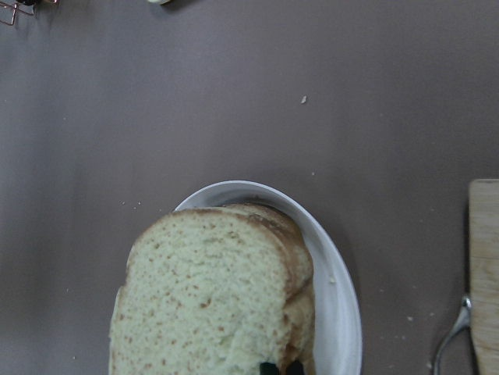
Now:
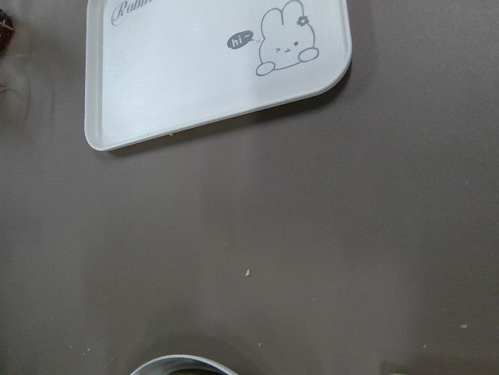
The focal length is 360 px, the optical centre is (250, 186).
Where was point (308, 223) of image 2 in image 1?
[378, 31]
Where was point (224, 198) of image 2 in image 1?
[282, 26]
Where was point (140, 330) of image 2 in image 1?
[189, 177]
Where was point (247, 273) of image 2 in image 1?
[303, 100]
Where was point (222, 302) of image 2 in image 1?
[274, 136]
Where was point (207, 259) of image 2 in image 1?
[260, 94]
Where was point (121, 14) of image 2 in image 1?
out of view
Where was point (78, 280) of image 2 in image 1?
[132, 140]
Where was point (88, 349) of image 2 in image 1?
[139, 203]
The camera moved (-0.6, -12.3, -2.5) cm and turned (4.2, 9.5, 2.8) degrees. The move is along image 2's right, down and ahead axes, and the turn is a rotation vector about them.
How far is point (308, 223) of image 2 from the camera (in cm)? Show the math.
Same point in image 1: (378, 31)
Lens distortion: small
With the camera's turn undone = (378, 31) rotated by (-4.2, -9.5, -2.8) degrees = (305, 63)
Parallax in y = 63 - 223 = -160 px
Pixels from centre = 63 - 186 = -123 px
Depth = (focal length * move down - pixels from centre * move ahead) / parallax = (360 * (-12.3) - (-123) * (-2.5)) / (-160) = (-4428 - 307.5) / (-160) = -4735.5 / (-160) = 29.6 cm
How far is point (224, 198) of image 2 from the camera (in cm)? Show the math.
Same point in image 1: (282, 26)
Lens distortion: small
With the camera's turn undone = (282, 26) rotated by (-4.2, -9.5, -2.8) degrees = (215, 57)
Parallax in y = 57 - 198 = -141 px
Pixels from centre = 57 - 186 = -129 px
Depth = (focal length * move down - pixels from centre * move ahead) / parallax = (360 * (-12.3) - (-129) * (-2.5)) / (-141) = (-4428 - 322.5) / (-141) = -4750.5 / (-141) = 33.7 cm
